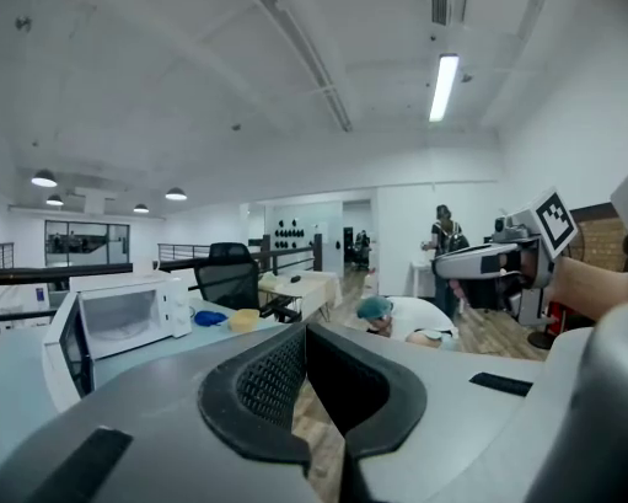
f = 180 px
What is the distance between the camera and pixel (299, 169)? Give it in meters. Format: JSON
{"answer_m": 3.83}
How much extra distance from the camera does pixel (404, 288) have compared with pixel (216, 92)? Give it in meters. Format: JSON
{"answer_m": 1.23}
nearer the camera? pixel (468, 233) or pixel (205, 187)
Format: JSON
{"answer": "pixel (468, 233)"}
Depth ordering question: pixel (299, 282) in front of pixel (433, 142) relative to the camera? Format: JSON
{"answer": true}
